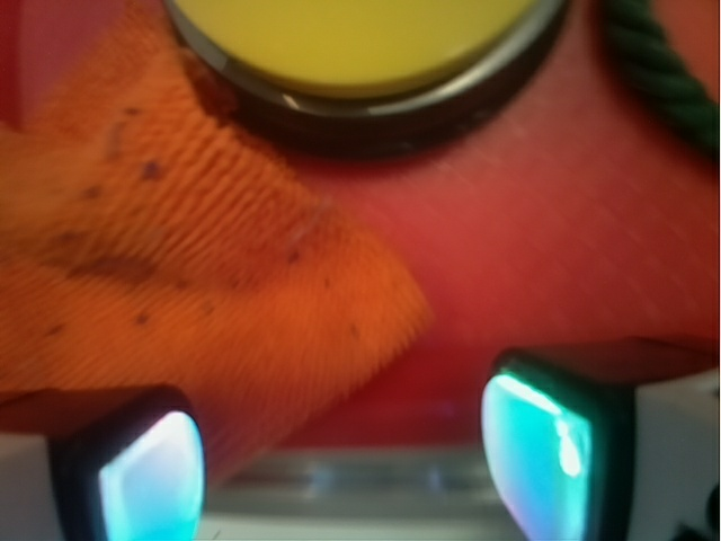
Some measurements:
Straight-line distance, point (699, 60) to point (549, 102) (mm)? Around 41 mm.
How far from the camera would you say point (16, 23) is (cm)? Around 9.3 cm.
